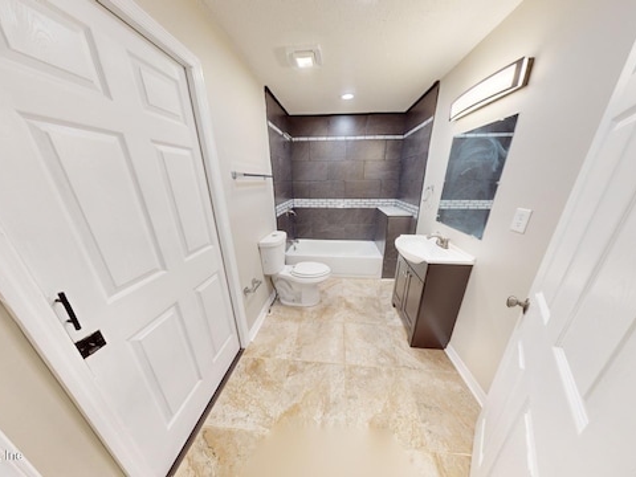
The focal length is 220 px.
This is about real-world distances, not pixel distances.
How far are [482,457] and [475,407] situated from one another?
527 mm

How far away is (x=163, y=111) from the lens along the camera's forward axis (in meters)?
1.06

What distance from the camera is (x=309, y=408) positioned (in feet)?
4.46

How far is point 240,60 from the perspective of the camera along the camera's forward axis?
1696 millimetres

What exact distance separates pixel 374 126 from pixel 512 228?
231 cm

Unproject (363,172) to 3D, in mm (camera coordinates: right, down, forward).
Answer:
(659, -913, 3078)

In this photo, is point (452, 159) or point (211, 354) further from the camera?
point (452, 159)

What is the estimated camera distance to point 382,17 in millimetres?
1299

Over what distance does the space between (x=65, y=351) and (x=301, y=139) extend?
2988 millimetres

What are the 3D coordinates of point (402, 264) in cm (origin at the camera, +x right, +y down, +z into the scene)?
(80, 25, 204)

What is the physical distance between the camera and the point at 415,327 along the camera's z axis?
1.70 metres

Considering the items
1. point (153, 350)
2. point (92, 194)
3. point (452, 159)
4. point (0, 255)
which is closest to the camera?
point (0, 255)

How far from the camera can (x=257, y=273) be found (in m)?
2.05

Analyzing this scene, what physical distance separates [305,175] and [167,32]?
221cm

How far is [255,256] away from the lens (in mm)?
2008

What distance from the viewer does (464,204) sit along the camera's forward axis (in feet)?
5.31

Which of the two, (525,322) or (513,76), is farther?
(513,76)

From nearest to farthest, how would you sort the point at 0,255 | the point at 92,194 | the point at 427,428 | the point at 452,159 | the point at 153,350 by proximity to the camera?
the point at 0,255 → the point at 92,194 → the point at 153,350 → the point at 427,428 → the point at 452,159

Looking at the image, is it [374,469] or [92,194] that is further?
[374,469]

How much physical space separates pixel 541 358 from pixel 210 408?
167 centimetres

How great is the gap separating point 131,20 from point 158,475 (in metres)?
1.93

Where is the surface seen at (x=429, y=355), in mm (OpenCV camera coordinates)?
(885, 922, 1696)

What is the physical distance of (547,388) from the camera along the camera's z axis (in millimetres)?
551
